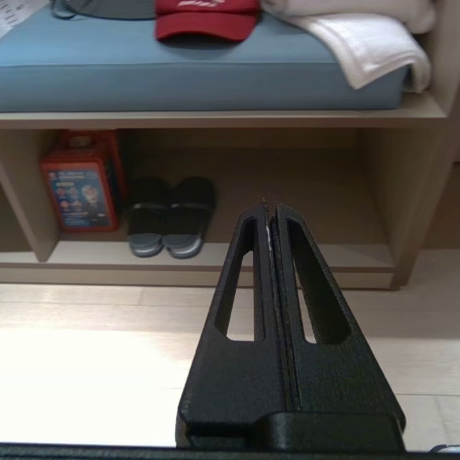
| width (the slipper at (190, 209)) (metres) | 0.100 |
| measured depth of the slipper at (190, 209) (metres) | 1.014 |
